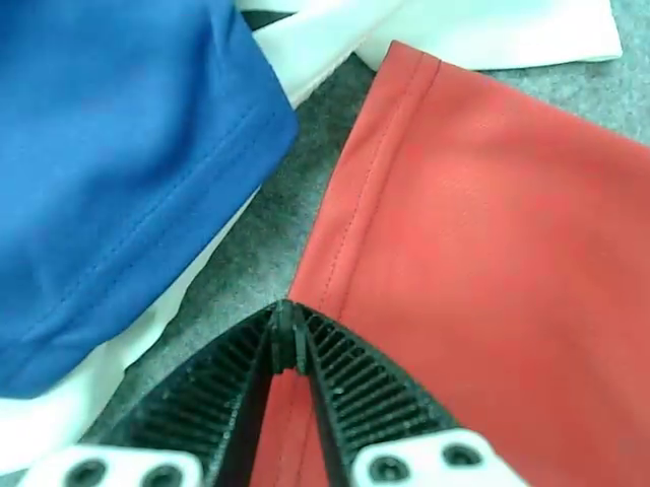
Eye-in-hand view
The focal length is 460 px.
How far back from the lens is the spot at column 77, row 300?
11.4 centimetres
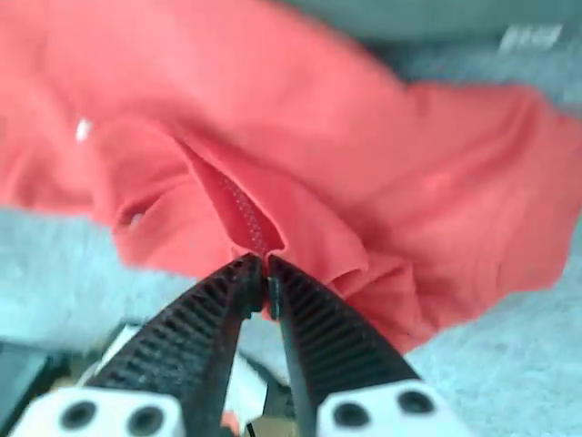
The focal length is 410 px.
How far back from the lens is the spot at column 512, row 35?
11.7 centimetres
